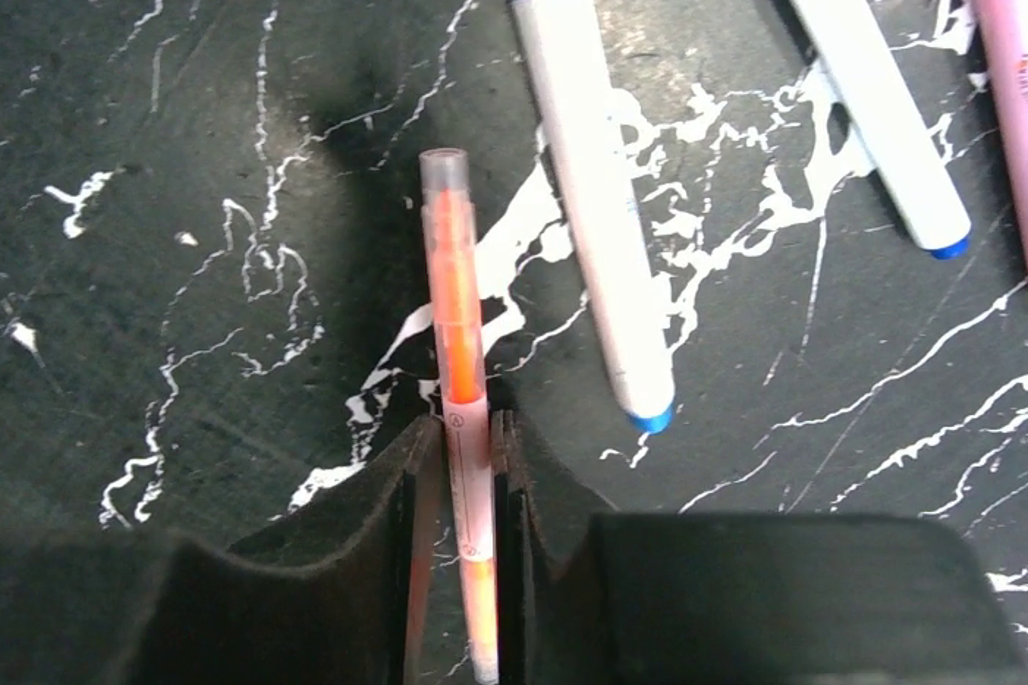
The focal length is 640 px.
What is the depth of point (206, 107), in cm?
11.3
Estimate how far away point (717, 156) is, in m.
0.125
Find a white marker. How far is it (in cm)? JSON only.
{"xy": [634, 355], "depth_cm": 13.7}
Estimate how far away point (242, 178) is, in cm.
12.0
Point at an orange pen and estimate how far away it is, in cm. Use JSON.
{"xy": [445, 162], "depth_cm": 11.5}
